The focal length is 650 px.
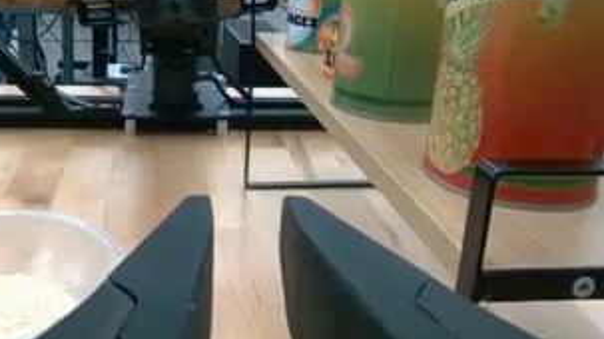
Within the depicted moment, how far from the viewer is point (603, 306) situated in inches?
19.12

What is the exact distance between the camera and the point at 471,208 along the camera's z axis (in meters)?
0.217

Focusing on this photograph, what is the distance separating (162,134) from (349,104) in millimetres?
417

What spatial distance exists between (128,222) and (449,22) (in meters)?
0.349

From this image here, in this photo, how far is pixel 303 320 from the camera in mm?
99

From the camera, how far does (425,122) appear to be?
14.07 inches

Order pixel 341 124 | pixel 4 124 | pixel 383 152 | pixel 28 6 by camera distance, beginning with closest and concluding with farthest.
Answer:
pixel 383 152 < pixel 341 124 < pixel 4 124 < pixel 28 6

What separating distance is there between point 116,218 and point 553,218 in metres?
0.370

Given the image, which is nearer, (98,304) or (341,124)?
(98,304)

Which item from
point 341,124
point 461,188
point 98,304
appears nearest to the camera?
point 98,304

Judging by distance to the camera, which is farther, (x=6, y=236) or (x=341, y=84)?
(x=6, y=236)

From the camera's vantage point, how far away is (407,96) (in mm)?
350

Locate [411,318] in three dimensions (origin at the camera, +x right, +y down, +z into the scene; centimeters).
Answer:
(1.1, 1.5, 7.1)

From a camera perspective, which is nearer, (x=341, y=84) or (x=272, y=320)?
(x=341, y=84)

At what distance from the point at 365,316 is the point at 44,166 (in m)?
0.603

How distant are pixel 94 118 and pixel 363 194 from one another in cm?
33.1

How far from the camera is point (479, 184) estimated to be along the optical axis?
212 mm

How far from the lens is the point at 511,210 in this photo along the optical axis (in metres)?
0.256

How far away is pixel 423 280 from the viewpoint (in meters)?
0.080

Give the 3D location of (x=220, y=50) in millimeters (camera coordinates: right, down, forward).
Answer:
(-102, -147, 786)

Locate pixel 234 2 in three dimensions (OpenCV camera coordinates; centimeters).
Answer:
(-6.5, -15.9, 60.6)

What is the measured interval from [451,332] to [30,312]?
1.200ft

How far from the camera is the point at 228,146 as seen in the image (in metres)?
0.717
